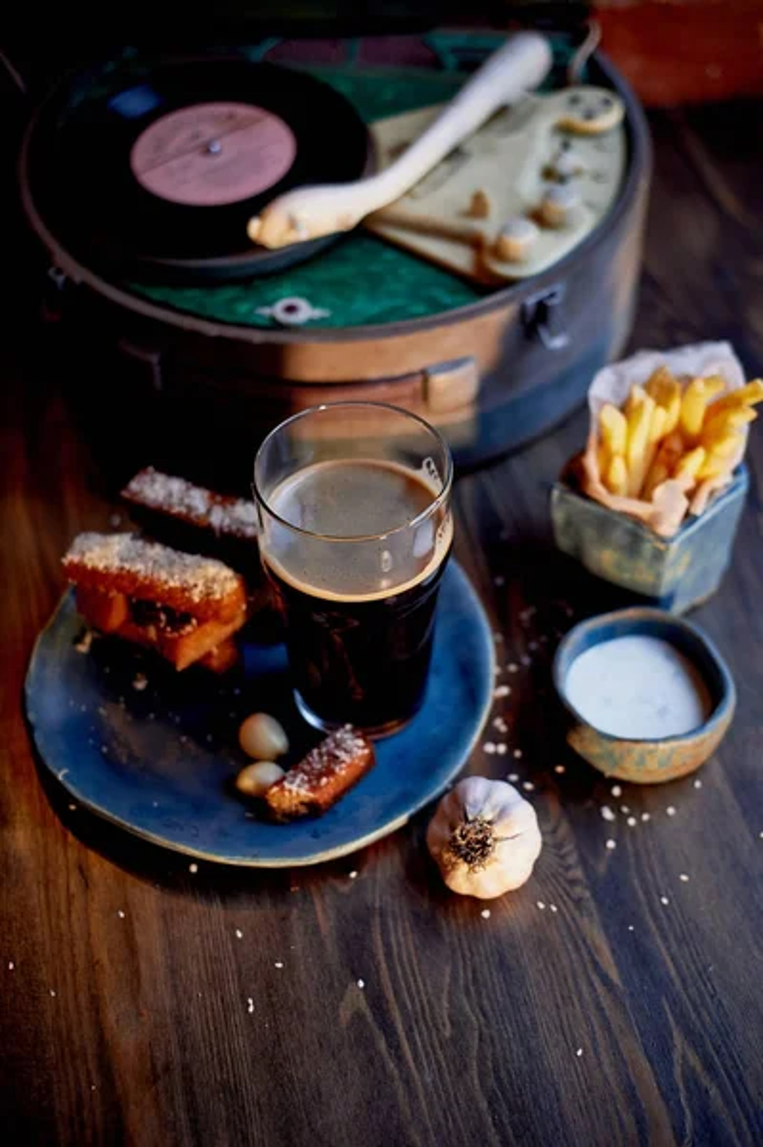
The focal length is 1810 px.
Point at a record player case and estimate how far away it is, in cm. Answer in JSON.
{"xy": [383, 360], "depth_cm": 106.2}
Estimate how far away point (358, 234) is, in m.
1.139
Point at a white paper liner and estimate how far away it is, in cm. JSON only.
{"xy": [618, 392], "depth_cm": 105.4}
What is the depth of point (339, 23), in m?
1.186
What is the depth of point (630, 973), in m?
0.937
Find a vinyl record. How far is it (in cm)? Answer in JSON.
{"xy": [186, 165], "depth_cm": 114.9}
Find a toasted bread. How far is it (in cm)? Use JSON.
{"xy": [155, 576], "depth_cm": 98.4}
